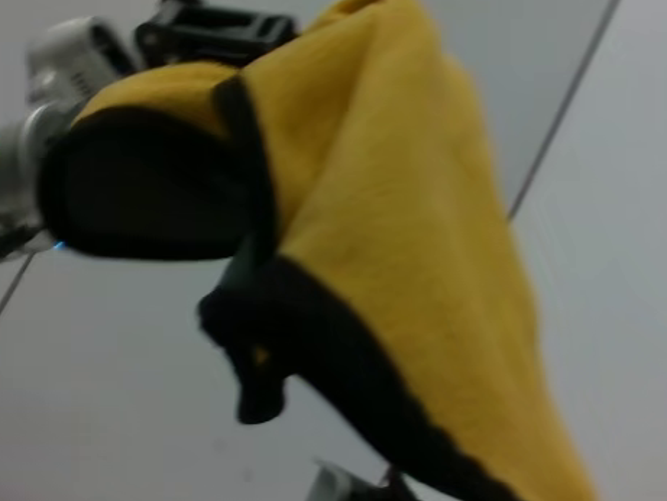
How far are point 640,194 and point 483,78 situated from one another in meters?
0.195

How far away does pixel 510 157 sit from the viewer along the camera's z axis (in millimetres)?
880

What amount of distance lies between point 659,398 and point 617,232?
0.499 feet

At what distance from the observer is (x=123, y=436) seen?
778 mm

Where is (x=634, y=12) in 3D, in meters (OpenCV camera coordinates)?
(0.293, -0.232, 0.859)

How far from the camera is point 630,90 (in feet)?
2.718

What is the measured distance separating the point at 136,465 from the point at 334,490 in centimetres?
36.8

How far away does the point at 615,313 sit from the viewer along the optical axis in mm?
774

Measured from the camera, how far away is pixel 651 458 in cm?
76.0

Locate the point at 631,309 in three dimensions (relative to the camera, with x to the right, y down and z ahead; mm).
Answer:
(264, 52, 772)

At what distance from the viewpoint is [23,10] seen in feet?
2.495

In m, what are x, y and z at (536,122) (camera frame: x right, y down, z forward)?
(0.205, -0.130, 0.888)

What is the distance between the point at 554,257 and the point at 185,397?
0.364 meters

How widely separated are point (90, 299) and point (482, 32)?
0.456m

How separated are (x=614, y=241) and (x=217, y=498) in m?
0.430

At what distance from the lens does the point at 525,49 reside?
88.8 centimetres

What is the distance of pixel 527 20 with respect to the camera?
890mm

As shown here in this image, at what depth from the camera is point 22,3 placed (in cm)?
76.0
